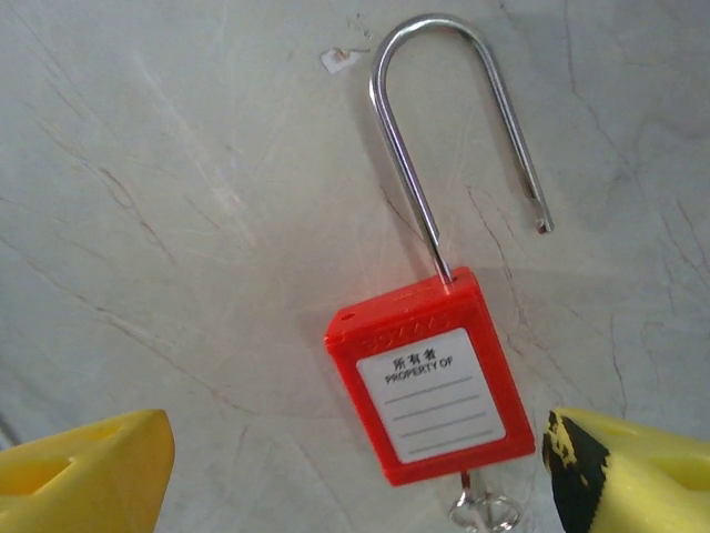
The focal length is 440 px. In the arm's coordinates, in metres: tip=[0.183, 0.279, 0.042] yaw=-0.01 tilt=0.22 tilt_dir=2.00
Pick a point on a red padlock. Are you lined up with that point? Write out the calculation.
Red padlock: at (415, 350)
Where the gripper would land: (362, 394)
Offset right in the image ≈ 0.013 m
Offset up in the image ≈ 0.013 m
Image right, in the arm's axes = (cos(yaw), sin(yaw)) = (cos(-0.01), sin(-0.01)) = (1.000, -0.010)
Image up, in the arm's axes = (-sin(yaw), cos(yaw)) = (0.010, 1.000)
Move = offset right * image right + offset up * image up = 0.013 * (1.000, -0.010) + 0.013 * (0.010, 1.000) = (0.013, 0.013) m
New position = tip + move = (0.183, 0.279) + (0.013, 0.013) = (0.196, 0.292) m
Length of the move = sqrt(0.013^2 + 0.013^2) = 0.018 m
Lined up (within 0.02 m)? 0.018 < 0.02, so yes
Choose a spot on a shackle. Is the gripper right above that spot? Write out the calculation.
Shackle: at (425, 22)
Where the gripper would land: (362, 394)
Offset right in the image ≈ 0.014 m
Offset up in the image ≈ 0.087 m
Image right, in the arm's axes = (cos(yaw), sin(yaw)) = (cos(-0.01), sin(-0.01)) = (1.000, -0.010)
Image up, in the arm's axes = (-sin(yaw), cos(yaw)) = (0.010, 1.000)
Move = offset right * image right + offset up * image up = 0.014 * (1.000, -0.010) + 0.087 * (0.010, 1.000) = (0.015, 0.087) m
New position = tip + move = (0.183, 0.279) + (0.015, 0.087) = (0.198, 0.366) m
Length of the move = sqrt(0.015^2 + 0.087^2) = 0.088 m
Lined up (within 0.02 m)? 0.088 >= 0.02, so no
